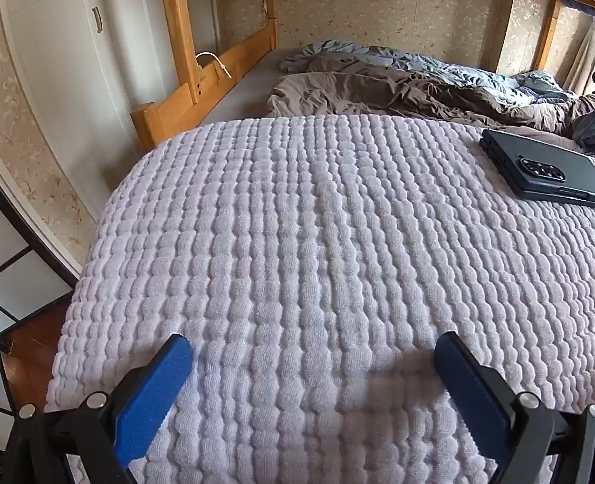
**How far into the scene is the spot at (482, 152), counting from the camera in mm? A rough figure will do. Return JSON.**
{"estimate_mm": 188}

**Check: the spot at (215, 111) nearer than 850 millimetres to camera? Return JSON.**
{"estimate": false}

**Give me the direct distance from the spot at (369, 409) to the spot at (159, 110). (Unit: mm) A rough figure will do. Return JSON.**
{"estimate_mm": 925}

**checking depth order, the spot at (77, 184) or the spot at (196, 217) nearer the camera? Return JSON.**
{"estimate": "spot at (196, 217)"}

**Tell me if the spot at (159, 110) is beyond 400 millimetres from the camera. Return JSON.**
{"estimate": true}

